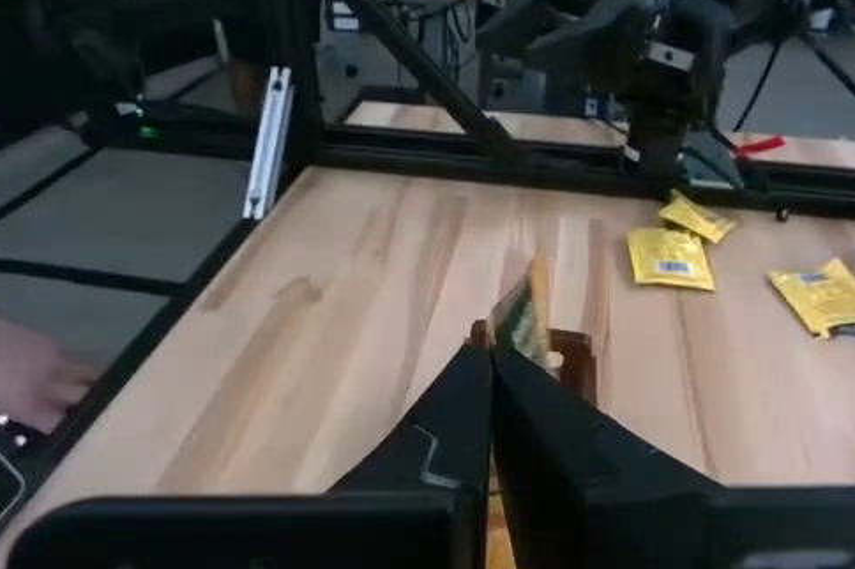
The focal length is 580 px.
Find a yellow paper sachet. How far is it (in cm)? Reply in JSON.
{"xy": [684, 212], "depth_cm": 52.2}
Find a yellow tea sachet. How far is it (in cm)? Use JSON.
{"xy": [668, 253], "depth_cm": 48.6}
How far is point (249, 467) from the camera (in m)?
0.337
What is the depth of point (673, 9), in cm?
41.9
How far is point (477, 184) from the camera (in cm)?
59.9
